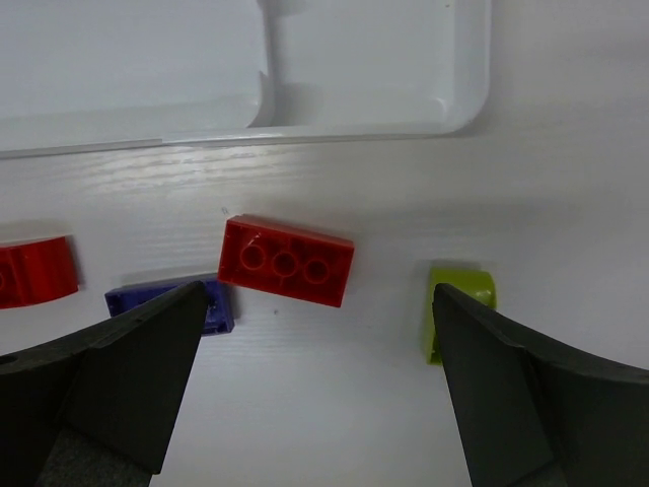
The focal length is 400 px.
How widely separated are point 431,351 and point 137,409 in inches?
5.71

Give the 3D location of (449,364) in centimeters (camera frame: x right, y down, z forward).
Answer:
(3.8, 4.0, 12.9)

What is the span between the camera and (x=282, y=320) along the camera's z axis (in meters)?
0.22

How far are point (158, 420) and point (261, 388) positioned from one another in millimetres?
127

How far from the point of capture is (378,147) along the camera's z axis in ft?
0.67

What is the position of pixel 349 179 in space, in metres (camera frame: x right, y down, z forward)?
(0.008, -0.032, 0.207)

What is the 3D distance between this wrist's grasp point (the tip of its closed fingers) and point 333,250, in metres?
0.05

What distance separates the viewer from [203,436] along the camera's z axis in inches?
9.50

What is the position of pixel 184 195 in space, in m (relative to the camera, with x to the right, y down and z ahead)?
(-0.079, -0.024, 0.210)

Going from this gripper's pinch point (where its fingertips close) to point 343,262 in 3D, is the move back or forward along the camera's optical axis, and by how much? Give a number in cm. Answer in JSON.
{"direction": "forward", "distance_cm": 4.8}

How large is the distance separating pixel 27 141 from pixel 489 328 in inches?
9.15

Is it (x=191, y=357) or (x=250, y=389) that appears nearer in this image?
(x=191, y=357)

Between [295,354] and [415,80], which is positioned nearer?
[415,80]

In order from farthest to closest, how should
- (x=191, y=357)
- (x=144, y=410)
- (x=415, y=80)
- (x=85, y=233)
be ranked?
(x=85, y=233) > (x=415, y=80) > (x=191, y=357) > (x=144, y=410)

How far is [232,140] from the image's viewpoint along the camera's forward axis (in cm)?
20.3

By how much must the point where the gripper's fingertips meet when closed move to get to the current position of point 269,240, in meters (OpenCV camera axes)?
(-0.026, -0.019, 0.048)

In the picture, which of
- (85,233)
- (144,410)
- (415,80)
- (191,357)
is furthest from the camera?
(85,233)

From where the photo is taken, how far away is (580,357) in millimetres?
80

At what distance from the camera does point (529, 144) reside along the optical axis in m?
0.20

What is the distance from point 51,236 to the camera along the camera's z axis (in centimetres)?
21.5

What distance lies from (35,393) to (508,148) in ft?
0.68

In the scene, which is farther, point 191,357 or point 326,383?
point 326,383

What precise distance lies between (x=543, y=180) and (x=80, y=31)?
24.2 cm

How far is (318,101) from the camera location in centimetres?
19.7

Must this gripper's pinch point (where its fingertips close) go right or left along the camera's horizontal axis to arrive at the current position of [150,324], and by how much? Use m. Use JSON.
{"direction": "left", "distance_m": 0.043}

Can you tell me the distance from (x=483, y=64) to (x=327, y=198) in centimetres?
10.1

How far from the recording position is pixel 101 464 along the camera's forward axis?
0.279 feet
